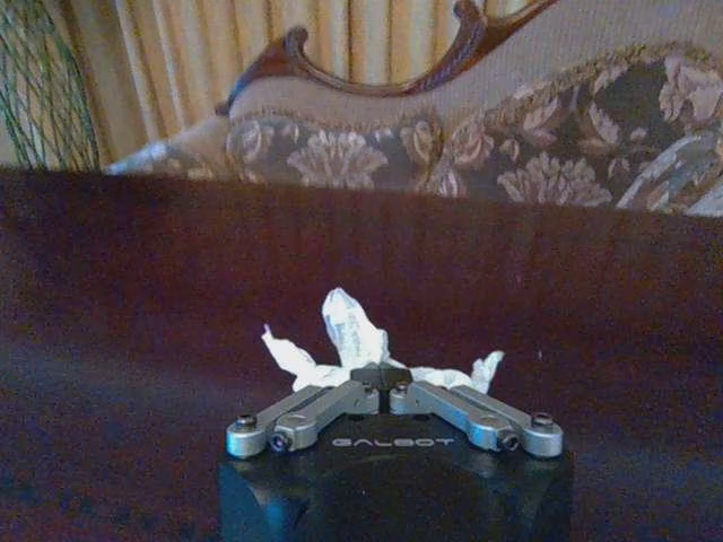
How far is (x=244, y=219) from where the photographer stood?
439 millimetres

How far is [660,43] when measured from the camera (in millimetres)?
1122

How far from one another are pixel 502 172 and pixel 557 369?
1.111 m

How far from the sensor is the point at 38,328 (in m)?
0.299

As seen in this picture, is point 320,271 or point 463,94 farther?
point 463,94

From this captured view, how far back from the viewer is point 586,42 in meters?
1.283

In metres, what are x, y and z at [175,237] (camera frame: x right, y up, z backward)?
(-0.169, 0.034, -0.412)

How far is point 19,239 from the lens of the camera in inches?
16.45

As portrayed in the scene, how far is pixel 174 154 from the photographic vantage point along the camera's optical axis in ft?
4.376

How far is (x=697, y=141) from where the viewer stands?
1.008 meters

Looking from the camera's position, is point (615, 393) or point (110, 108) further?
point (110, 108)

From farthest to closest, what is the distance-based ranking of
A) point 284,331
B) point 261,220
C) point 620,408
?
1. point 261,220
2. point 284,331
3. point 620,408

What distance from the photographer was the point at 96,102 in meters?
2.364

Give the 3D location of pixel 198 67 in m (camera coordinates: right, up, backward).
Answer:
(-0.789, 1.033, -2.186)

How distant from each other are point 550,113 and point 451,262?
42.07 inches

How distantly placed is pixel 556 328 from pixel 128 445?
0.265m

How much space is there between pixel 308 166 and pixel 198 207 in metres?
0.996

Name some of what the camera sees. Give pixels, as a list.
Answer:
- crumpled white tissue (345, 339)
